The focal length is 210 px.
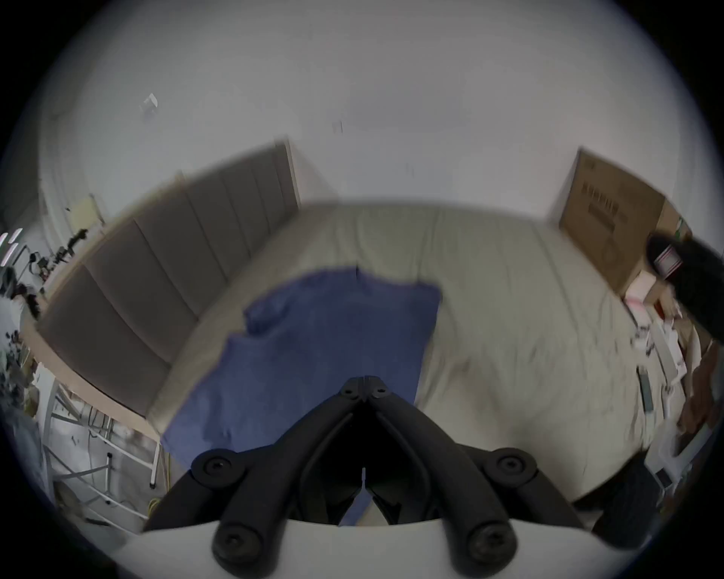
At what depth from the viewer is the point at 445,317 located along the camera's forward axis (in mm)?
451

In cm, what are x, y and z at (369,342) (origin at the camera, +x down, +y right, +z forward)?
(10.2, 1.4, 41.1)

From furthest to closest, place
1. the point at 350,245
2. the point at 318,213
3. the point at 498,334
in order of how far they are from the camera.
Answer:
the point at 318,213 > the point at 350,245 > the point at 498,334

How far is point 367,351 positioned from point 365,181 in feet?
2.961

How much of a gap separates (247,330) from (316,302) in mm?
176

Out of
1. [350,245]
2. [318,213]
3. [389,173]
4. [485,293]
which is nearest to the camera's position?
[485,293]

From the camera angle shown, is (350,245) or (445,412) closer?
(445,412)

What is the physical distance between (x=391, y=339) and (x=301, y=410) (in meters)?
0.215

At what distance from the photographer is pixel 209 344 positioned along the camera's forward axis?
418 mm

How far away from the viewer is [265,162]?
2.311ft

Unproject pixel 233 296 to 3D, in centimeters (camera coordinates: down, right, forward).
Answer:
(1.6, -35.2, 51.9)

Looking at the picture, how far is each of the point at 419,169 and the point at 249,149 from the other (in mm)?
913

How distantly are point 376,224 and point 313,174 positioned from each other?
0.562 meters

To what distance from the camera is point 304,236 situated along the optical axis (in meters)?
0.691

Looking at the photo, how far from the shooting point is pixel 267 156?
2.303 ft

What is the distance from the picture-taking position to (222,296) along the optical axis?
521 mm

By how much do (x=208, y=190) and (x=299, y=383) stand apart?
0.570 m

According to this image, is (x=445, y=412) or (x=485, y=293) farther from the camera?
(x=485, y=293)

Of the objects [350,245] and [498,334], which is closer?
[498,334]

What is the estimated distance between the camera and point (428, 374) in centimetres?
36.7

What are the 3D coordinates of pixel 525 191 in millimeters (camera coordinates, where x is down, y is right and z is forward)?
(-526, 861, 842)

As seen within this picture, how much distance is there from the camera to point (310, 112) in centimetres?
75.9

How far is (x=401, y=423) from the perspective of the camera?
0.225 feet
